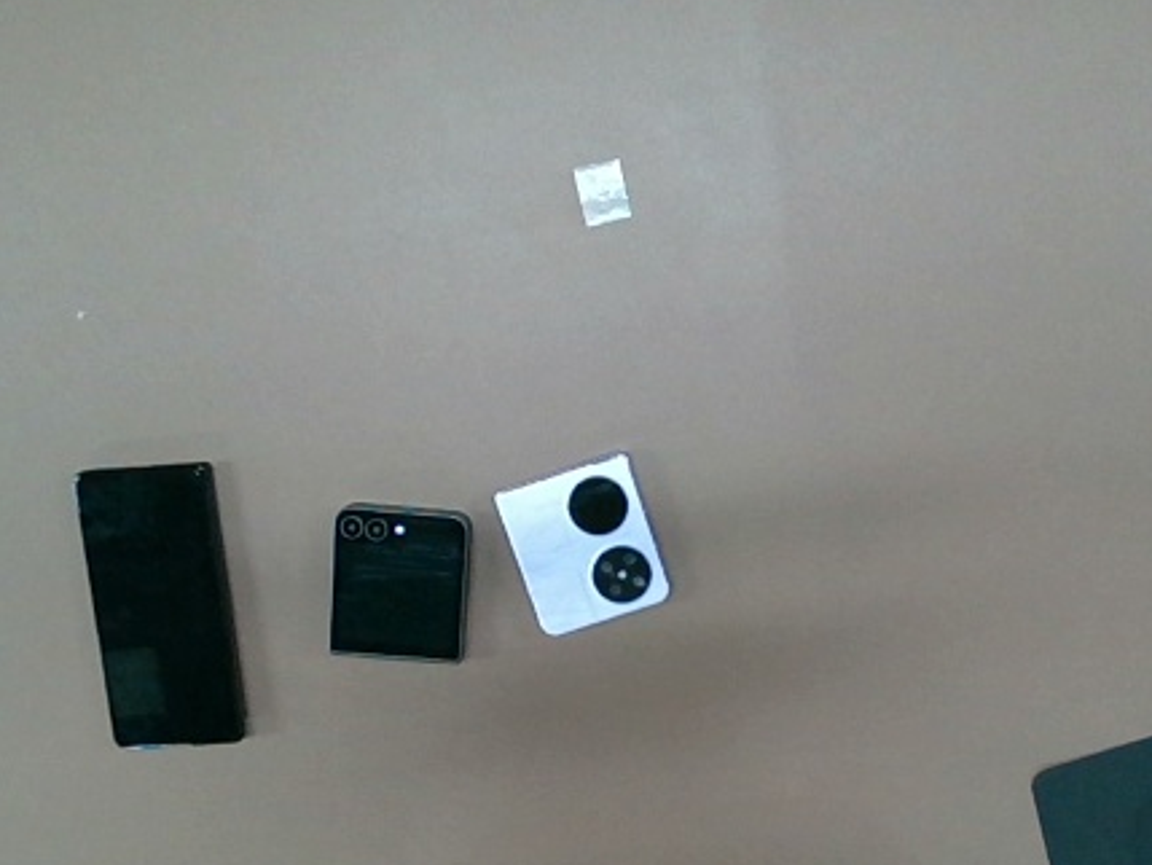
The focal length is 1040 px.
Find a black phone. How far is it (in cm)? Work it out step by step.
Position in the image: (149, 517)
Edges: (142, 469), (181, 742)
Span in pixels = sqrt((181 - 142)^2 + (742 - 469)^2) = 276 px
Actual span ≈ 15.3 cm
Depth = focal length * actual span / span in pixels = 1040 * 15.3 / 276 = 57.7 cm
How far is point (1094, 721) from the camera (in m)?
0.60
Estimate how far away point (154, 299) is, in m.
0.54
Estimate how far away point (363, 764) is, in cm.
59.6
